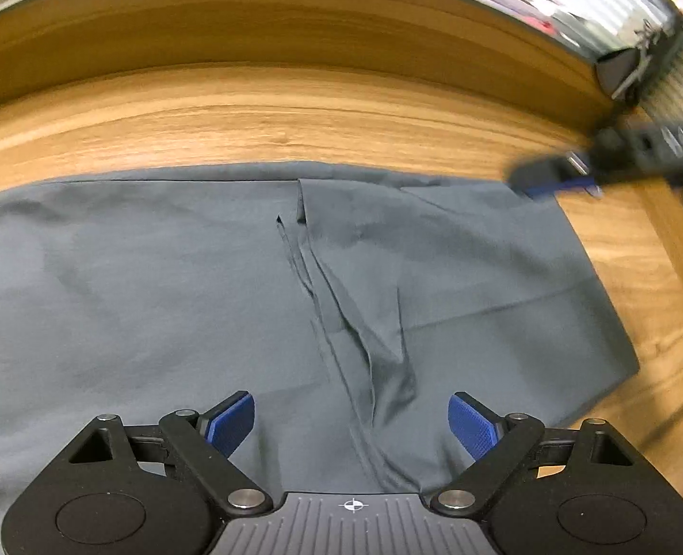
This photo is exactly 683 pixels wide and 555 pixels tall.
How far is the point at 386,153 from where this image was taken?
29.7 cm

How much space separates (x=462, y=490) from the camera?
0.195ft

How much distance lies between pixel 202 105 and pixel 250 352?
23.3 cm

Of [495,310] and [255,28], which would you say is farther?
[255,28]

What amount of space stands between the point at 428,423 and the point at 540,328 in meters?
0.123

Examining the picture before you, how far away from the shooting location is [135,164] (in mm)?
228

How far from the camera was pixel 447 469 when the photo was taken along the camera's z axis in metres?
0.168

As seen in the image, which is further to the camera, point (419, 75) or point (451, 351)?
point (419, 75)

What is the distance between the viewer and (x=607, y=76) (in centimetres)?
39.1

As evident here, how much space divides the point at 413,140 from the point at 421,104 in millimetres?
83

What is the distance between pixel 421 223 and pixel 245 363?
0.157m

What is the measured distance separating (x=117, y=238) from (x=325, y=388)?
0.501ft

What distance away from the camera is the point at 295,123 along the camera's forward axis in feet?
0.952

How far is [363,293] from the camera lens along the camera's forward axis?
21.2 centimetres

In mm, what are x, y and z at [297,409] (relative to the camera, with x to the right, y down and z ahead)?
(-22, 65, 168)

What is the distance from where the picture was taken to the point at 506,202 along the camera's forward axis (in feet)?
0.986

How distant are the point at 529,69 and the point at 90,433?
1.871 feet

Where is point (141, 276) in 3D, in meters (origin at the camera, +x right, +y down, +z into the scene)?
(-0.113, -0.002, 0.181)

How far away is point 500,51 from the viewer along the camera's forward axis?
1.213 feet

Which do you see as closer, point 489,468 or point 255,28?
point 489,468

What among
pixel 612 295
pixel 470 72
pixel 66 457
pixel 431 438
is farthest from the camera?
pixel 470 72

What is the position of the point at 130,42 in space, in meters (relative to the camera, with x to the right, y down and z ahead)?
(-0.233, -0.268, 0.284)

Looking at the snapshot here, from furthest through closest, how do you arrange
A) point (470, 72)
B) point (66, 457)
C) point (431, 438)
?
point (470, 72) → point (431, 438) → point (66, 457)
